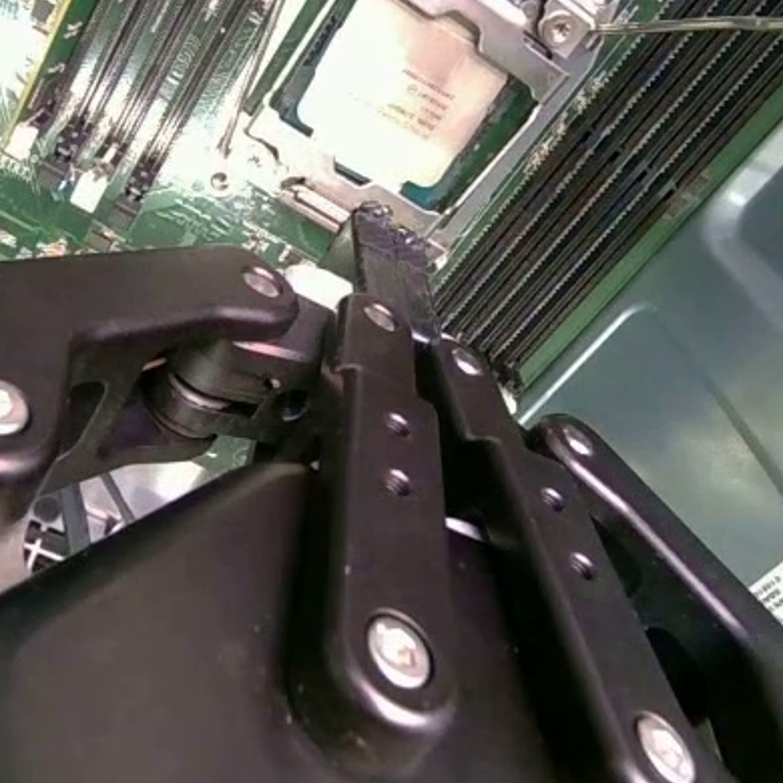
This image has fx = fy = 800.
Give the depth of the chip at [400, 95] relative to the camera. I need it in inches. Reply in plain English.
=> The z-distance from the camera to the chip at [400, 95] is 8 inches.
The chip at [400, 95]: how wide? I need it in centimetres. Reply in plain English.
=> The true width of the chip at [400, 95] is 4 centimetres.
